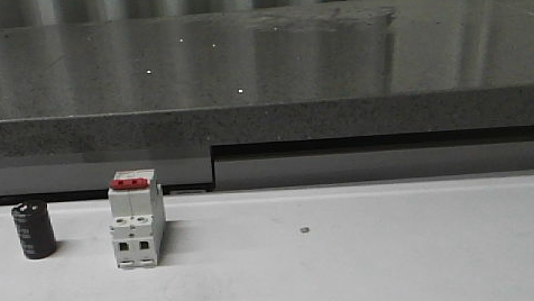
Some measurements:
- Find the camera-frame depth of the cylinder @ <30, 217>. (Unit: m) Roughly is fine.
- Approx. 0.49 m.
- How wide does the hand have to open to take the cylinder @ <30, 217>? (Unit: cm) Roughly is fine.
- Approx. 3 cm.
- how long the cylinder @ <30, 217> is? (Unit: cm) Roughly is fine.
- Approx. 5 cm.
